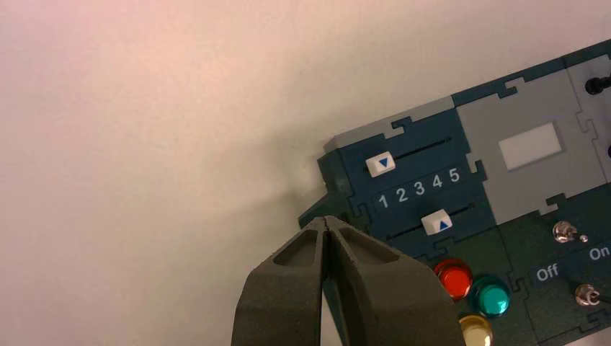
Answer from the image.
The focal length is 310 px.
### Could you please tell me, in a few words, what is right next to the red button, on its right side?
A green button

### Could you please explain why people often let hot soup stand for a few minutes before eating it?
They let it cool so that it doesn't burn their mouth.

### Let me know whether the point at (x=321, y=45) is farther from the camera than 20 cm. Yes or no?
yes

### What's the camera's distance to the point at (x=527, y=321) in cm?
~24.5 cm

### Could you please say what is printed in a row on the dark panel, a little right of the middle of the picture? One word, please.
Numbers

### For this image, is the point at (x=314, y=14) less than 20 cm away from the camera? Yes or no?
no

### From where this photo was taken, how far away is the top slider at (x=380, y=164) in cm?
~22.6 cm

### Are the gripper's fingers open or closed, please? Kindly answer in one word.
Closed

